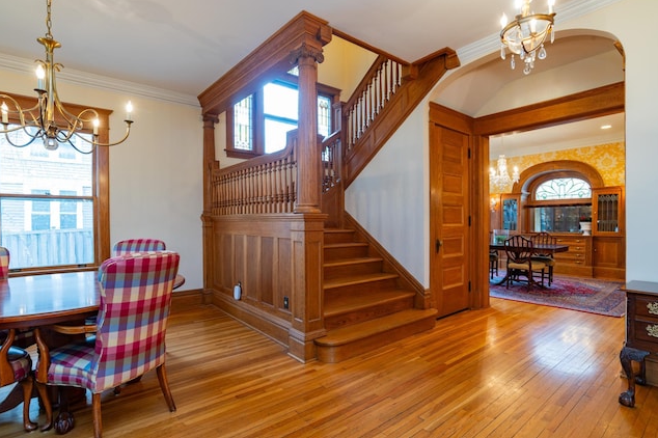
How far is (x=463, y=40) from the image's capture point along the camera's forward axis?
3.31 meters

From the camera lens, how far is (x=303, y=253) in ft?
9.67

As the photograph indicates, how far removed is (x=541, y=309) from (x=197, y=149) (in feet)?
17.7

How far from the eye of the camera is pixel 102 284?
1.73 metres

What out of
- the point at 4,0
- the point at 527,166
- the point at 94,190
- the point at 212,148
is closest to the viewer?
the point at 4,0

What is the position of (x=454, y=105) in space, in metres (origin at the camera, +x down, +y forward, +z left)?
(-1.44, 4.18, -1.58)

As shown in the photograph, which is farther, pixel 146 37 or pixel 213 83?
pixel 213 83

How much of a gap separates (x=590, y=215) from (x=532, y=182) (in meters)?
1.50

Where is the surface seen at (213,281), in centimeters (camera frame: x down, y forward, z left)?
(92, 484, 169)

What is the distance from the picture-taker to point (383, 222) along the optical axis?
431 centimetres

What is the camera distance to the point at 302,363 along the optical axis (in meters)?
2.89

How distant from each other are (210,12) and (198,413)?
3079 millimetres

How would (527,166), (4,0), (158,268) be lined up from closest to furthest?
(158,268) → (4,0) → (527,166)

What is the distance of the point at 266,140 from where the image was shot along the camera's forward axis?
548cm

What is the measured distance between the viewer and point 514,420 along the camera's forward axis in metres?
2.07

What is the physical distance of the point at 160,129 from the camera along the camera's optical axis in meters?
4.53

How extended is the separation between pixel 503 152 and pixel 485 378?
25.1ft

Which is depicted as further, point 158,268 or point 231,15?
point 231,15

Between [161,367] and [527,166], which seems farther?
[527,166]

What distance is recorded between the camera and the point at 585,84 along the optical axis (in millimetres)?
3592

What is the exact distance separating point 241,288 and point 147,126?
2517 mm

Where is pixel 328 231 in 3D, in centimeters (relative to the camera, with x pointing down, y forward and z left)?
(17, 440, 1)

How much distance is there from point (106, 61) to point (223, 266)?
9.05 ft
